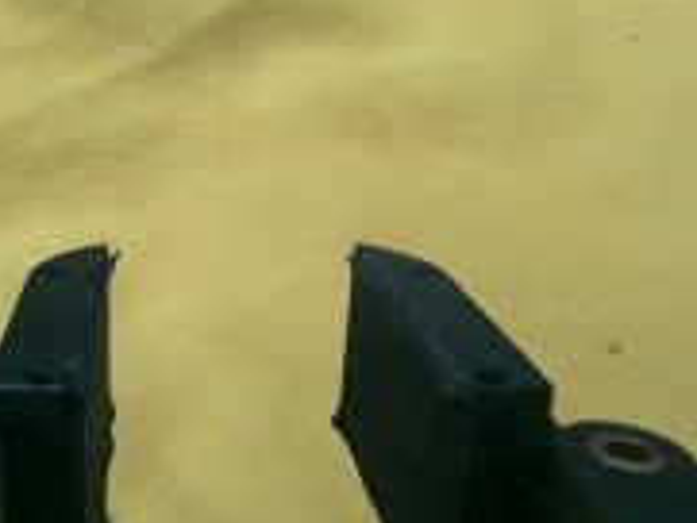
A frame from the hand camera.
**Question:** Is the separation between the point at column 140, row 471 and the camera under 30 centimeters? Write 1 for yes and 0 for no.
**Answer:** 1

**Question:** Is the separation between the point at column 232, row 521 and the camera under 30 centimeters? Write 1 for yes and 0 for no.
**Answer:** 1

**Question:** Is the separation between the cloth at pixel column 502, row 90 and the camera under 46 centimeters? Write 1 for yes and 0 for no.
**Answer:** 1

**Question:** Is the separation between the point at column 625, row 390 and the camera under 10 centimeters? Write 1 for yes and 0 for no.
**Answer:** 0

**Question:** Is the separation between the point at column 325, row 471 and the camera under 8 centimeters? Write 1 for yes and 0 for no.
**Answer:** 0

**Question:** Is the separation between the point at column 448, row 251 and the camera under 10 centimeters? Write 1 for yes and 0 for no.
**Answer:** 0

